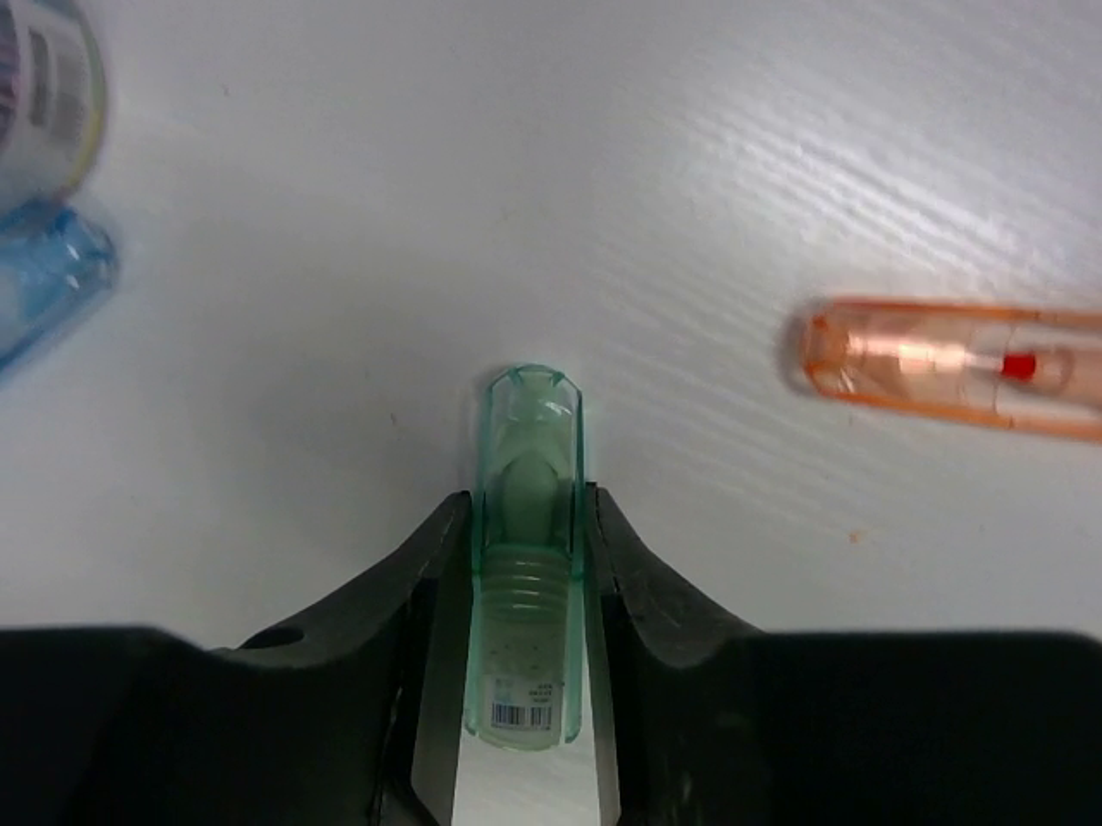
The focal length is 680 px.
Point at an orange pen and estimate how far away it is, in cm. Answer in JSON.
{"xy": [947, 365], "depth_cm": 13.4}
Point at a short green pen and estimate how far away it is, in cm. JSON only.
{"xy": [526, 594], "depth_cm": 13.6}
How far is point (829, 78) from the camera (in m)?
0.13
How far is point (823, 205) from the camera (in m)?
0.14
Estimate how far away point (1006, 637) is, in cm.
3.4
